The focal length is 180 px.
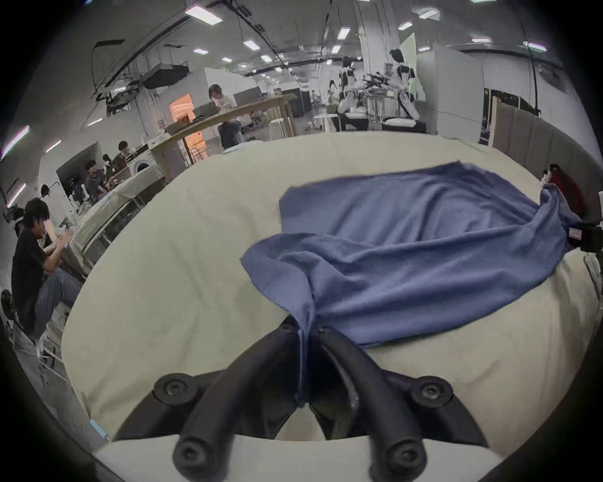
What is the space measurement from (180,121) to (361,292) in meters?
2.552

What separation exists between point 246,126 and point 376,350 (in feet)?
22.035

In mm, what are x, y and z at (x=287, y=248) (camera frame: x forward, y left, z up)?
(212, 17, -9)

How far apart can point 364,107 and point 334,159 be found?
3.605m

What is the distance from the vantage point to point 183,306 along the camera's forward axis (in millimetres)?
197

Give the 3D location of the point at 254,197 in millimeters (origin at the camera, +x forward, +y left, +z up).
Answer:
(376, 105, 96)

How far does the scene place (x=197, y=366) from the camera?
5.44 inches

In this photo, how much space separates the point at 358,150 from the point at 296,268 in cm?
52.8

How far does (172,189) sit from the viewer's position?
0.620 metres

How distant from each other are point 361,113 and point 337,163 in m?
3.449

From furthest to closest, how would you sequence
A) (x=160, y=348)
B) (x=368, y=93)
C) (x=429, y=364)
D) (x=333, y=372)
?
(x=368, y=93)
(x=160, y=348)
(x=429, y=364)
(x=333, y=372)

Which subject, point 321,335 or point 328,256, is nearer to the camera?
point 321,335

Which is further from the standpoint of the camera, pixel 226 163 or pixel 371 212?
pixel 226 163

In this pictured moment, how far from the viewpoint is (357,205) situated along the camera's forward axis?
0.883 ft

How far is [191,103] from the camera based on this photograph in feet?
14.311

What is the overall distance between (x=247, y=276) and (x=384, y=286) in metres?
0.162

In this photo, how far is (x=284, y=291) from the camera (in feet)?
0.511

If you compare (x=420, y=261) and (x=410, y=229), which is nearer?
(x=420, y=261)

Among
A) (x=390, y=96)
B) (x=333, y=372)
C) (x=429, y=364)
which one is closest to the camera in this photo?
(x=333, y=372)

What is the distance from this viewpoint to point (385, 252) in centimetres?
17.7

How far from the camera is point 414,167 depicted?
392mm

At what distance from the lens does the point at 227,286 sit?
0.213 meters

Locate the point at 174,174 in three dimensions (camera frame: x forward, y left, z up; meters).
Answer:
(1.837, 1.657, 0.874)
